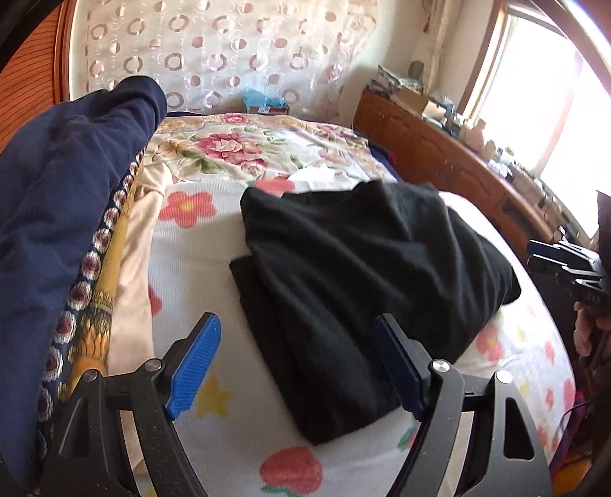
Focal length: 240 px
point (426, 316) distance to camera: 147 mm
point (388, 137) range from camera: 1650 mm
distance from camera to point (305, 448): 104 mm
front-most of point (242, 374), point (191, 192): point (242, 374)
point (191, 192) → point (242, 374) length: 185 mm
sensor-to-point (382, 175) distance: 1016 mm
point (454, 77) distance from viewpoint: 1281 mm
